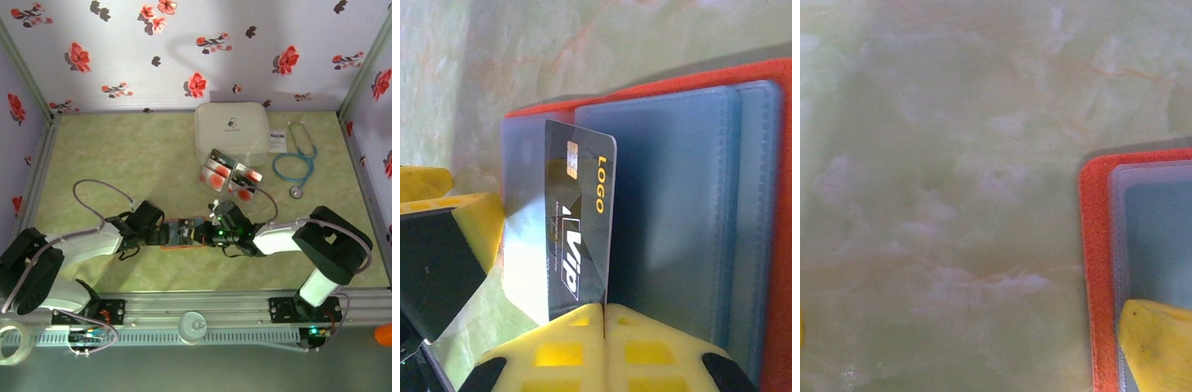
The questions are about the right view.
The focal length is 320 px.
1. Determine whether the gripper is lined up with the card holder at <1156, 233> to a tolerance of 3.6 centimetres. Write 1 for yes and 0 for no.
0
